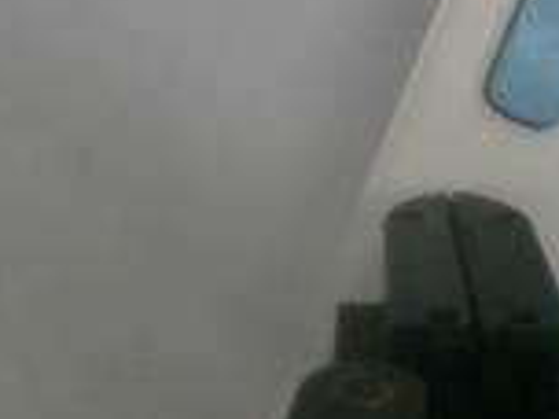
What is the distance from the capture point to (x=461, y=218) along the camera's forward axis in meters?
0.099

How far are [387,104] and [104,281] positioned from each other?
0.194ft

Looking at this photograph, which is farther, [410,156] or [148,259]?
[148,259]

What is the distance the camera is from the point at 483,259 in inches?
3.17

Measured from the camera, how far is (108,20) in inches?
5.66

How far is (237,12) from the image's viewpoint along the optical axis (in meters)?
0.141

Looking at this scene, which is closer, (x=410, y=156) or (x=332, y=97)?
(x=410, y=156)

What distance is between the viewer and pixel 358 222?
0.104 m

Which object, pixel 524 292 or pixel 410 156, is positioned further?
pixel 410 156

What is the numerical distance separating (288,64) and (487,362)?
0.080 m

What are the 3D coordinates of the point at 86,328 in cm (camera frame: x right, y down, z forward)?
(-3.4, 2.1, 14.8)

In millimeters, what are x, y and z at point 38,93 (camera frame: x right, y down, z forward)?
(-42, -20, 146)

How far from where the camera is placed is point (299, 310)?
5.62 inches

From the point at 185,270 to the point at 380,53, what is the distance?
0.051 m

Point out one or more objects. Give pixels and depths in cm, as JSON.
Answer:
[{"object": "rounded light-blue switch", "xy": [546, 56], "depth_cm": 10.4}]

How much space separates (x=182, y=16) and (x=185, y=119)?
0.059ft

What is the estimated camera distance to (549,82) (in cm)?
10.4

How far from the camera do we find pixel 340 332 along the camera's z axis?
0.085 metres
